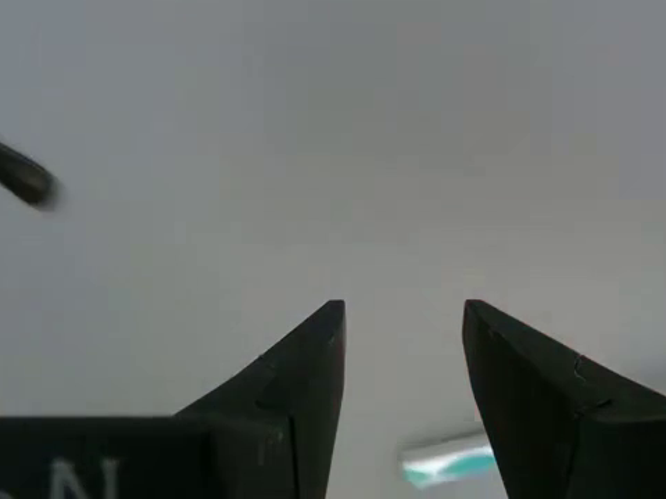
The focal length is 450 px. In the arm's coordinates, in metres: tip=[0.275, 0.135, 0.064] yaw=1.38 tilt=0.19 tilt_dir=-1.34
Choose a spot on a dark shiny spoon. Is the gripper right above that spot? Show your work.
Dark shiny spoon: at (21, 175)
Spot straight below the gripper: (432, 219)
Gap right in the image ≈ -0.163 m
Gap up in the image ≈ 0.013 m
Image right, in the arm's axes = (cos(yaw), sin(yaw)) = (cos(1.38), sin(1.38)) = (0.190, 0.982)
Image up, in the arm's axes = (-sin(yaw), cos(yaw)) = (-0.982, 0.190)
Move = gap right × image right + gap up × image up = -0.163 × (0.190, 0.982) + 0.013 × (-0.982, 0.190) = (-0.044, -0.158) m
Goal = tip + move = (0.275, 0.135) + (-0.044, -0.158) = (0.231, -0.023) m
Length of the move = √((-0.044)² + (-0.158)²) = 0.164 m
Lined up (within 0.02 m)? 0.164 ≥ 0.02, so no
